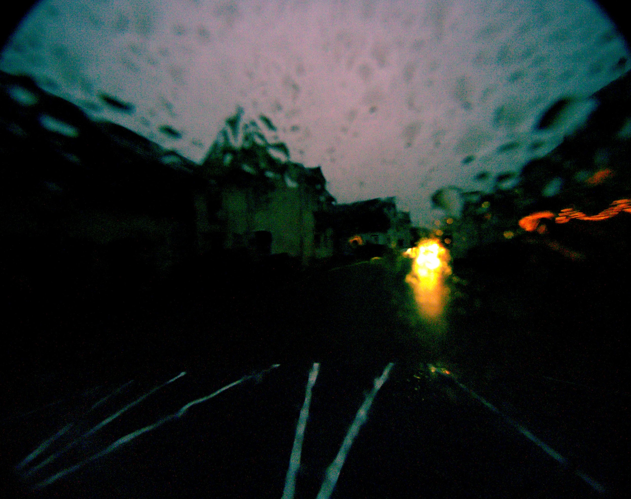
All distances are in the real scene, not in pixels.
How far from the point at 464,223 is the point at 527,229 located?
930cm

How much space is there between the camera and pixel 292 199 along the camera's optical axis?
1457 cm

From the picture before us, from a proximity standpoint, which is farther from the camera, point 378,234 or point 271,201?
point 378,234

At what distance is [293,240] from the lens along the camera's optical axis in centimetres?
1471

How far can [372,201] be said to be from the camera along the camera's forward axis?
42.2 meters

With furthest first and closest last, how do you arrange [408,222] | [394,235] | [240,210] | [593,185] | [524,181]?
[408,222] → [394,235] → [524,181] → [240,210] → [593,185]

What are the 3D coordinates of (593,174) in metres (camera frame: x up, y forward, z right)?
(3.07, 8.83, 11.02)

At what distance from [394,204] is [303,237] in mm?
29153

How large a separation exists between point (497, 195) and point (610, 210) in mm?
11211

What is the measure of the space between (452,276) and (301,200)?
1025cm

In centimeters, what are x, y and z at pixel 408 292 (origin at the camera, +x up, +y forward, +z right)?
(-156, 856, 356)

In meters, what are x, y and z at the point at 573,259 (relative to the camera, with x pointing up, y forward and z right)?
(-0.29, 9.19, 10.64)

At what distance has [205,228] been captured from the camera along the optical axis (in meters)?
16.5

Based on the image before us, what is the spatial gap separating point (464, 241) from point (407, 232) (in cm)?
4523

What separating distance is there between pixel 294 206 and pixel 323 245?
22.6ft

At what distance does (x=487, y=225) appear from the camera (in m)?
16.0

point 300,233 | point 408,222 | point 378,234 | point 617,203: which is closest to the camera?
point 617,203

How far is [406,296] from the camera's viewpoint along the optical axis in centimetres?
789

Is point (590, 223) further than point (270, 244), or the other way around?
point (270, 244)

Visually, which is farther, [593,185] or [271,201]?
[271,201]

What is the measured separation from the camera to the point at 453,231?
17.1 m

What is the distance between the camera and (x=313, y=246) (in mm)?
17570

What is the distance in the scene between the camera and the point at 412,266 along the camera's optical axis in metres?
18.4
